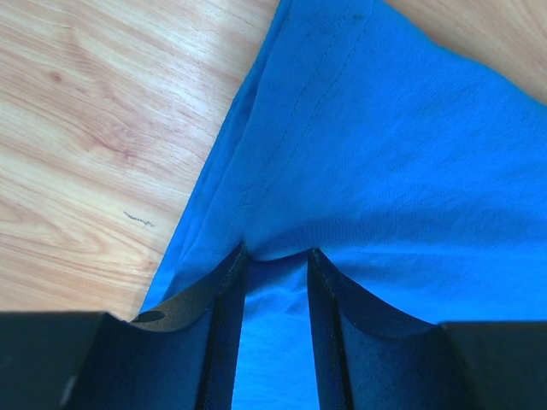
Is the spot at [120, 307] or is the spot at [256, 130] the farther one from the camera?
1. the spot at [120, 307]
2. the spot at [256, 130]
1.
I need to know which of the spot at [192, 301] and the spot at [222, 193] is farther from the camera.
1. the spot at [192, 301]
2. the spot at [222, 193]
2.
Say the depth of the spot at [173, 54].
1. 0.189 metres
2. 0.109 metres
2.
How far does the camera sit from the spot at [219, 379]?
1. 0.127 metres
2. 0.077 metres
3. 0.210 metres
2.
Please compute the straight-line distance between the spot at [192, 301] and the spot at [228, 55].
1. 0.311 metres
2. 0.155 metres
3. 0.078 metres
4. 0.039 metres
3.
